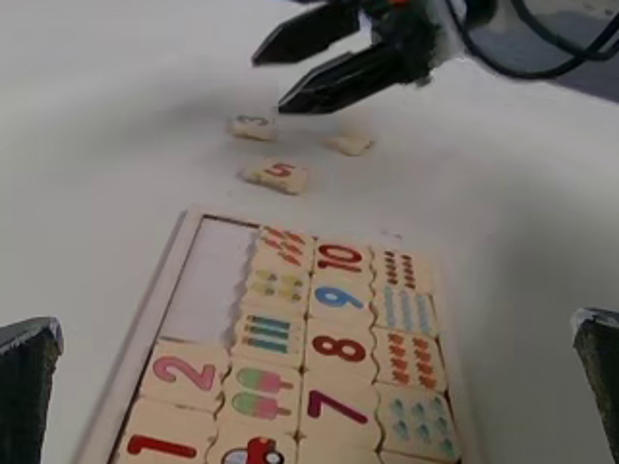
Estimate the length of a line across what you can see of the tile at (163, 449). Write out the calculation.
Actual span ≈ 2.6 cm
Edges: (120, 440), (203, 459)
Span in the image = sqrt((203 - 120)^2 + (459 - 440)^2) = 85 px
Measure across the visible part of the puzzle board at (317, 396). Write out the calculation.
Actual span ≈ 13.1 cm
Edges: (120, 355), (474, 429)
Span in the image = sqrt((474 - 120)^2 + (429 - 355)^2) = 362 px
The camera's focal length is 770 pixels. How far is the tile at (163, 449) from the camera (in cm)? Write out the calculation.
Depth = focal length * actual span / span in the image = 770 * 2.6 / 85 = 23.6 cm
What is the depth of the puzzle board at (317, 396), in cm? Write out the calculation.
Depth = focal length * actual span / span in the image = 770 * 13.1 / 362 = 27.9 cm
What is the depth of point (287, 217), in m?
0.40
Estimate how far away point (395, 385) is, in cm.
28.7
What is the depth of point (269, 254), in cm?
35.4
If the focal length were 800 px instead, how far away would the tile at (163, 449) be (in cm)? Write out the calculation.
Depth = focal length * actual span / span in the image = 800 * 2.6 / 85 = 24.5 cm
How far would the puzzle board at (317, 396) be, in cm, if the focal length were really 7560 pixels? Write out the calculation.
Depth = focal length * actual span / span in the image = 7560 * 13.1 / 362 = 273.6 cm
